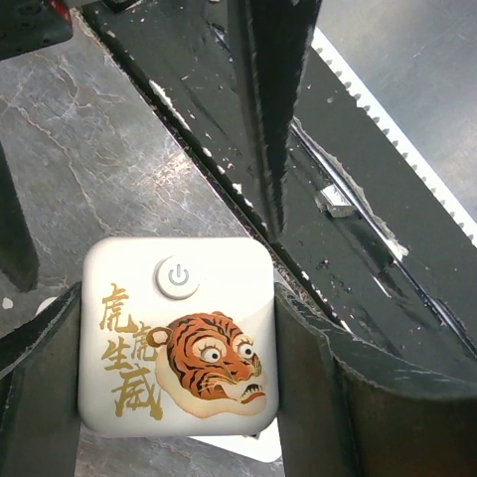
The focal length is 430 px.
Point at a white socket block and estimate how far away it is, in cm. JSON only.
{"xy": [176, 352], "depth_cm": 11.9}
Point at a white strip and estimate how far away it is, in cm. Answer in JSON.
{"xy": [366, 101], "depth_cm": 31.1}
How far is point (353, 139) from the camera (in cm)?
30.5
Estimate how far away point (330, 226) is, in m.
0.297
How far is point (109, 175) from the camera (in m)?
0.284
